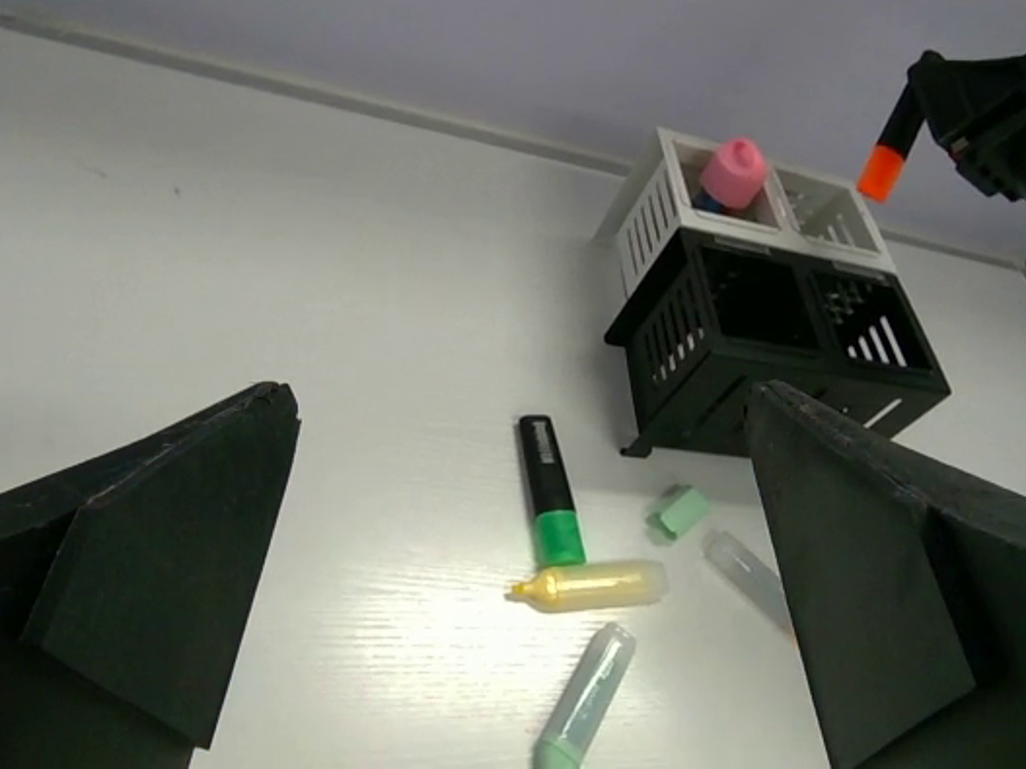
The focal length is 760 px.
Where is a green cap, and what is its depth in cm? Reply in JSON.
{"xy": [557, 536], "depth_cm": 46.6}
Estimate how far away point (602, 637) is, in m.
0.45
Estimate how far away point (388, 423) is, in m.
0.49
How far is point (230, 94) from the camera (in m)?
0.62
